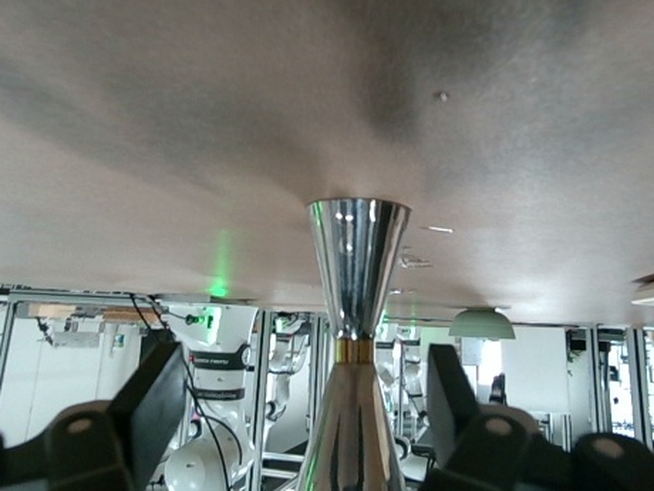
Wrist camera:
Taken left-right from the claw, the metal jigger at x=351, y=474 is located 1.4cm to the right.
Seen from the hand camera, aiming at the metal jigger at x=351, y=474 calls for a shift down.
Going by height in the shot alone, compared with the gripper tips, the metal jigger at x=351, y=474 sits lower.
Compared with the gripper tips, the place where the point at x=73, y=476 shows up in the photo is lower.
